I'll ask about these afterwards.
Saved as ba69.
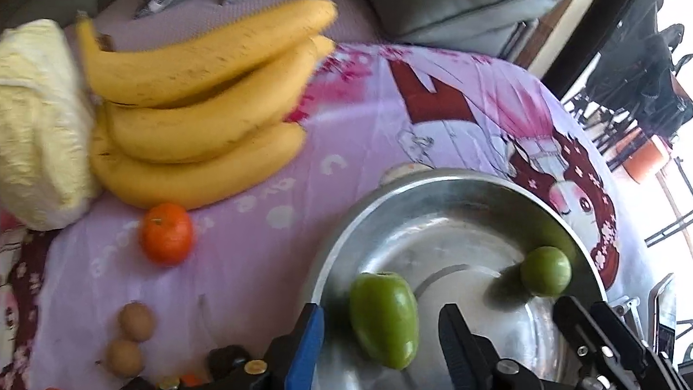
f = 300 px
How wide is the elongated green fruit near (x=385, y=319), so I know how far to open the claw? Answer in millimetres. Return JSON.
{"result_mm": 36}
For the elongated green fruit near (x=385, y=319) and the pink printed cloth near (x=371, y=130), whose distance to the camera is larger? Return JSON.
{"result": "pink printed cloth"}
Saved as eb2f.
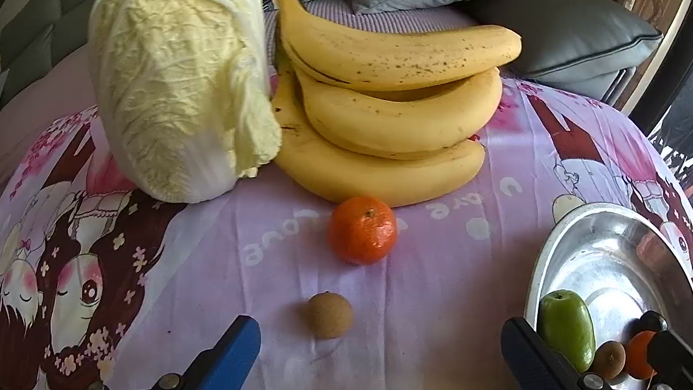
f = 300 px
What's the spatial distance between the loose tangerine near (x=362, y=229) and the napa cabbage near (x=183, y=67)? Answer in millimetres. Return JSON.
{"result_mm": 122}
